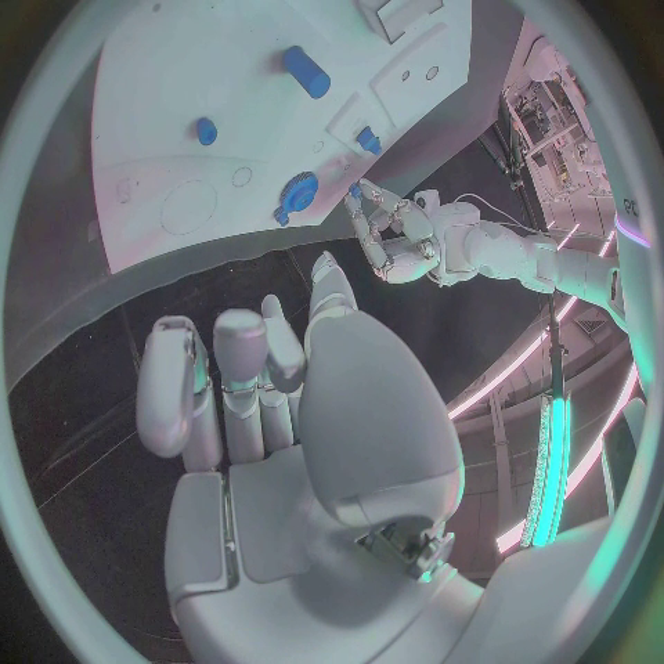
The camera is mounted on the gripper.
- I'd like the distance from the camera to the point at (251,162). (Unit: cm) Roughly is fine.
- About 16 cm
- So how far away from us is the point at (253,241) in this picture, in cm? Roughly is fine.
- About 30 cm
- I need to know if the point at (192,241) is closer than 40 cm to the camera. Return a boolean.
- True
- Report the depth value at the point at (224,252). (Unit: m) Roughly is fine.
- About 0.26 m
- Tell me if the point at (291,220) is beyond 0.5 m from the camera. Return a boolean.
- False
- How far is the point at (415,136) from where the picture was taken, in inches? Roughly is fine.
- About 10 in
